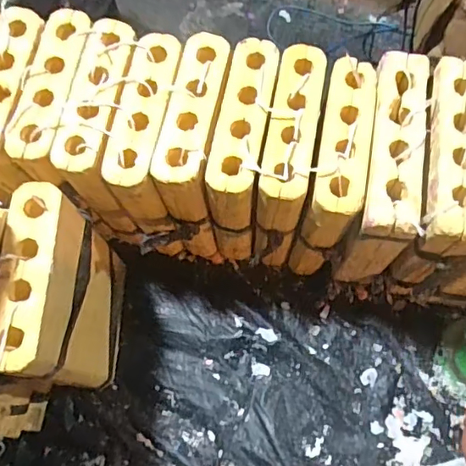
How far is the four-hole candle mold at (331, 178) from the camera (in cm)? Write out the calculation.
Endpoints: (361, 61), (314, 271)
True span ≈ 23.2 cm
Span in the image = √((361 - 314)² + (271 - 61)²) = 215 px
Focal length ≈ 520 px
Distance = focal length · true span / span in the image = 520 · 23.2 / 215 = 56.1 cm
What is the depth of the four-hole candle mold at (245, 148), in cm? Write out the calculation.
Endpoints: (254, 37), (222, 256)
True span ≈ 23.5 cm
Span in the image = √((254 - 222)² + (256 - 37)²) = 221 px
Distance = focal length · true span / span in the image = 520 · 23.5 / 221 = 55.3 cm
